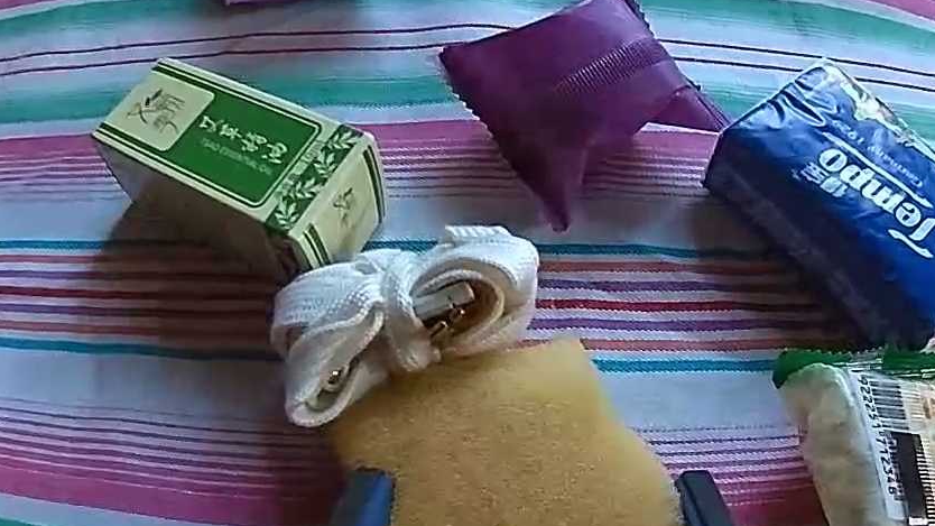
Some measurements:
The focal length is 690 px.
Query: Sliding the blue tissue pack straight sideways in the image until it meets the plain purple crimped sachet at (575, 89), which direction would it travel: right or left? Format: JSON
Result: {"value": "left"}
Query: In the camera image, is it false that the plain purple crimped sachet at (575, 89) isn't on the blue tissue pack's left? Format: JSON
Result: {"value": "yes"}
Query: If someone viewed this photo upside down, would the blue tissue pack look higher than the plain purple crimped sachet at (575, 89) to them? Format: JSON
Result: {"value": "yes"}
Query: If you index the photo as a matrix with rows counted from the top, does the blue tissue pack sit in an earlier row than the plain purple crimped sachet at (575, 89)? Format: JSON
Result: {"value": "no"}
